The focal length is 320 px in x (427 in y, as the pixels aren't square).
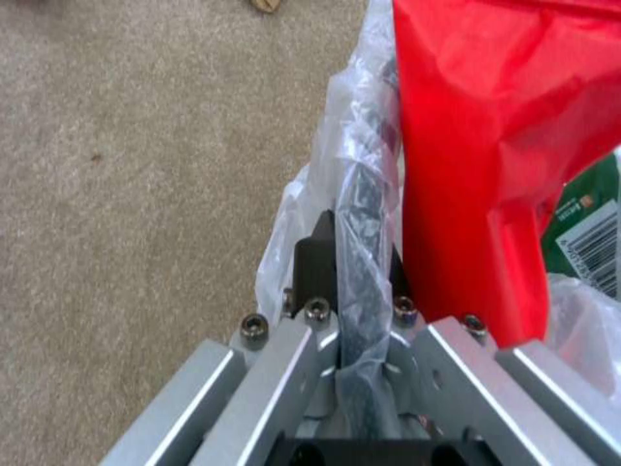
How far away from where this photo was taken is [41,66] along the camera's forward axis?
1.203 ft

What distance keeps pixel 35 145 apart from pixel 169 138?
0.14 metres

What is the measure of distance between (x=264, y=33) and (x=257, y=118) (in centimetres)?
11.1

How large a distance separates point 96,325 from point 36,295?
0.196 ft

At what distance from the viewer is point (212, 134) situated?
383 mm

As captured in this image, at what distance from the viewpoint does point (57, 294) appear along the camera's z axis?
0.985 feet

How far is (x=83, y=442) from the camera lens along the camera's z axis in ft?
0.89

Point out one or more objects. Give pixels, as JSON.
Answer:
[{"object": "red wrapper", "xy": [478, 130]}]

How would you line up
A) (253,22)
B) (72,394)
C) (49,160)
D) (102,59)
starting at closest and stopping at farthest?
(72,394) → (49,160) → (102,59) → (253,22)

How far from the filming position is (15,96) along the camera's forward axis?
1.147ft

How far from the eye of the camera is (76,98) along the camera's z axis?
36.3cm

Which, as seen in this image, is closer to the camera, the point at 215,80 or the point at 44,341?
the point at 44,341

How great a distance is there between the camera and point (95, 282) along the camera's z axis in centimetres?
30.9

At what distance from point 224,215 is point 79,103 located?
197 millimetres

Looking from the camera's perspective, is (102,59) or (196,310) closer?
(196,310)

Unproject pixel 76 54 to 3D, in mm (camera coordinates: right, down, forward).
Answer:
(-285, -165, 380)

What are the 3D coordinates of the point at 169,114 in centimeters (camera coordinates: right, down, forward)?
(-16.9, -10.9, 37.9)

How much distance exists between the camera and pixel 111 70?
38.2cm
